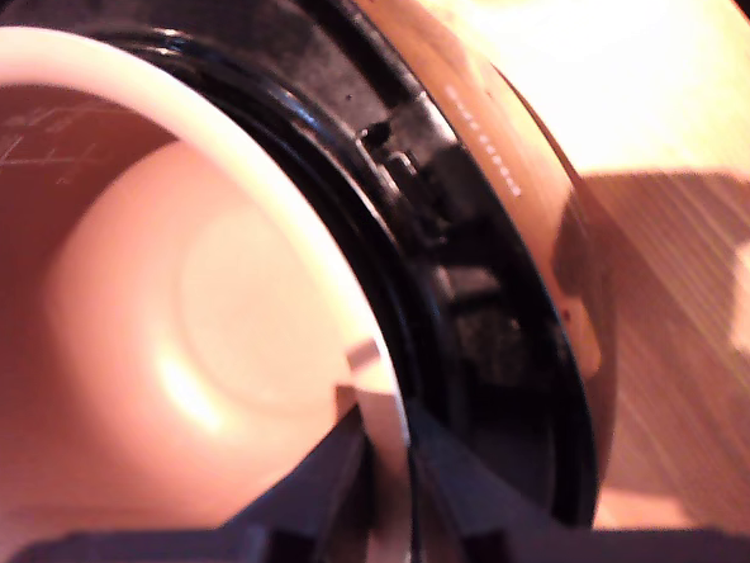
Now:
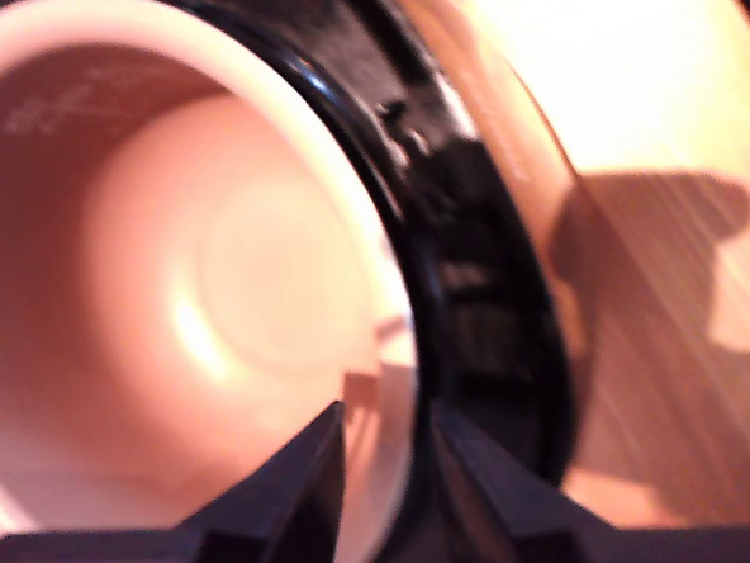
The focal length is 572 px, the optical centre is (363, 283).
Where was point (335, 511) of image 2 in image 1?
on the gripper
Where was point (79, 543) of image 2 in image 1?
on the gripper
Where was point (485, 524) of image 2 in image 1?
on the gripper
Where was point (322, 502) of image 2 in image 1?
on the gripper
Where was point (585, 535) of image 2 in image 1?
on the gripper
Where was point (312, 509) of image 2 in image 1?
on the gripper
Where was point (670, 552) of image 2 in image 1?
on the gripper
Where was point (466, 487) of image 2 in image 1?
on the gripper
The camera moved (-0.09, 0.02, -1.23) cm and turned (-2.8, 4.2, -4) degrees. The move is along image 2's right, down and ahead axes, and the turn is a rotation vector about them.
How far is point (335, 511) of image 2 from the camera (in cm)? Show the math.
In image 1: it moves with the camera, so can't triangulate
Depth by eye ≈ 11.5 cm
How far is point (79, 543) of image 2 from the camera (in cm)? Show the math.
In image 1: it moves with the camera, so can't triangulate
Depth by eye ≈ 5.9 cm
